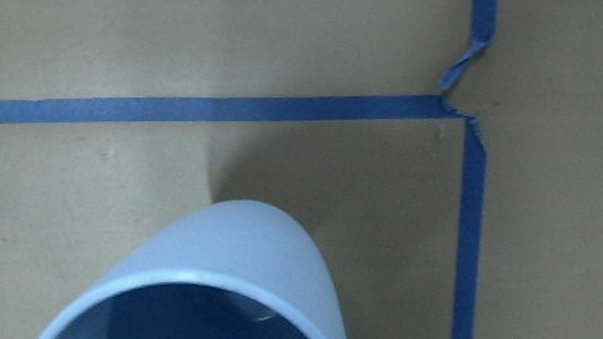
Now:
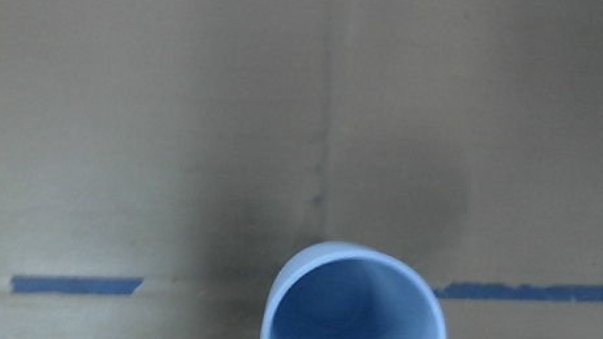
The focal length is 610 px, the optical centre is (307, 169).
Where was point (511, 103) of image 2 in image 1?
out of view
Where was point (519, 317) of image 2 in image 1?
out of view
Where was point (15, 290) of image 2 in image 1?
out of view
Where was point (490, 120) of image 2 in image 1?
out of view
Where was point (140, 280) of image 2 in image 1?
out of view
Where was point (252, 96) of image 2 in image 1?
out of view
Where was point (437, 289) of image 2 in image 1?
out of view
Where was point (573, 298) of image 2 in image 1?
out of view
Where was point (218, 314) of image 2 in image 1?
out of view
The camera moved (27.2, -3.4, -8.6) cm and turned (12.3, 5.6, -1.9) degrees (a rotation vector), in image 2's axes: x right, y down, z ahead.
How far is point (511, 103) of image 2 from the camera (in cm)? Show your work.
Same point in image 1: out of view, so can't triangulate
Depth by eye ≈ 36.9 cm
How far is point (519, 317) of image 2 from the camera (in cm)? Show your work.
Same point in image 1: out of view, so can't triangulate
Depth by eye ≈ 37.4 cm
